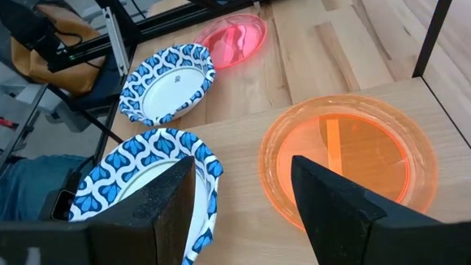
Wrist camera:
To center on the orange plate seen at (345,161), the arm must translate right.
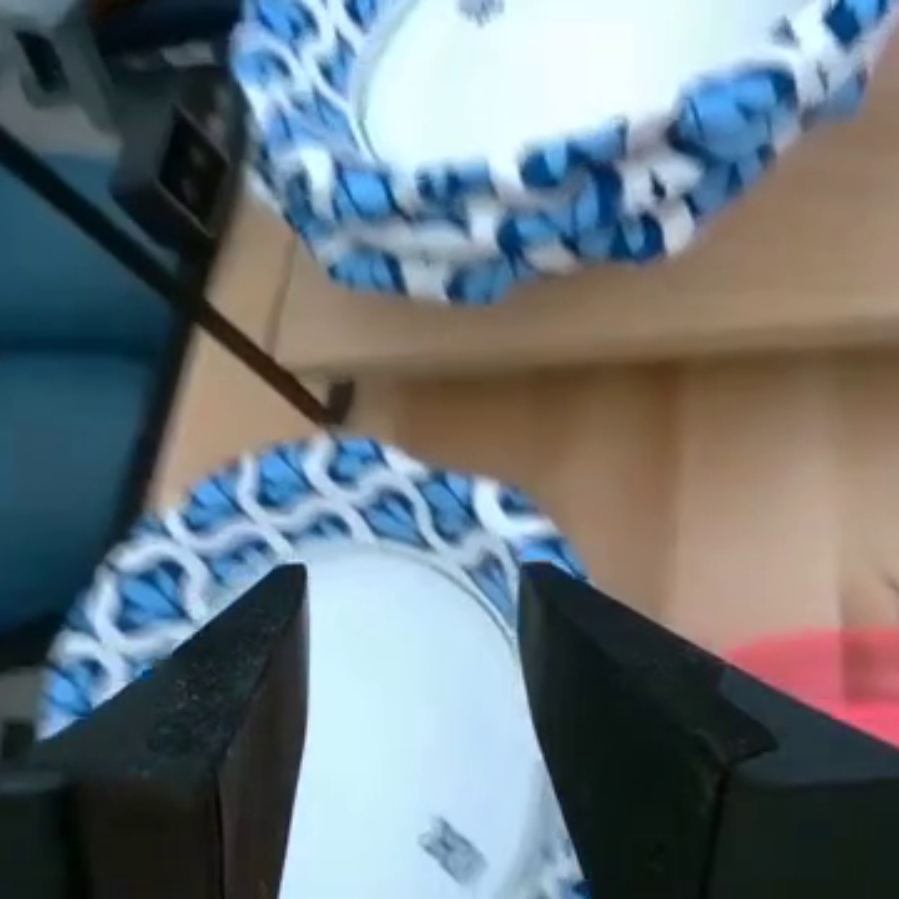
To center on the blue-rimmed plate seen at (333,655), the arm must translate left.
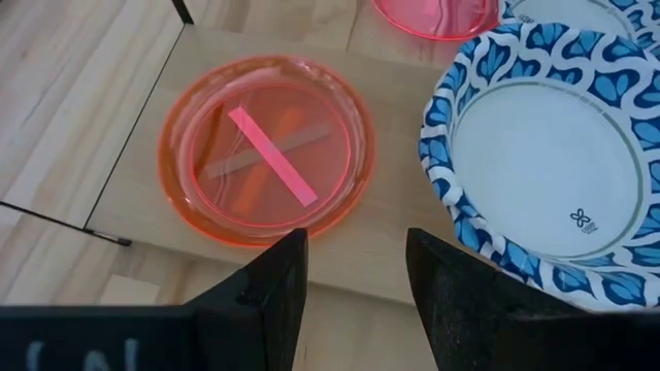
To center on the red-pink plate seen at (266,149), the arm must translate left.
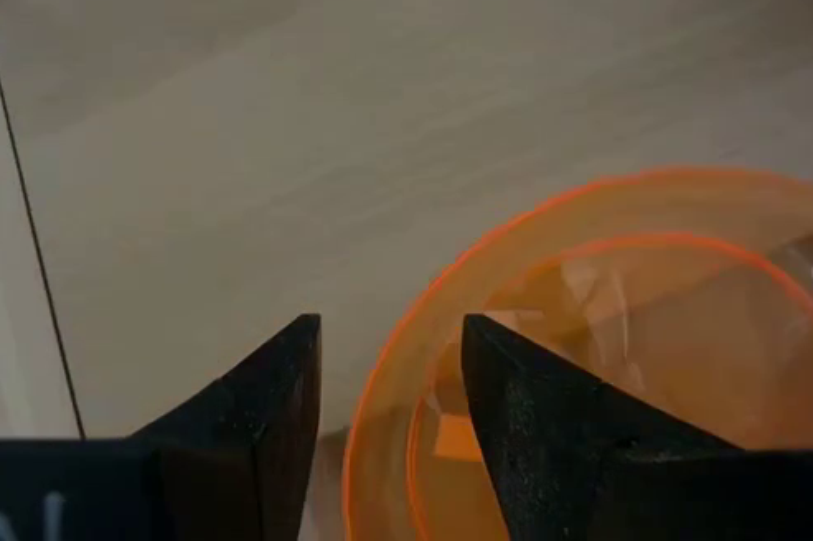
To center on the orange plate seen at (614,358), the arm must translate right.
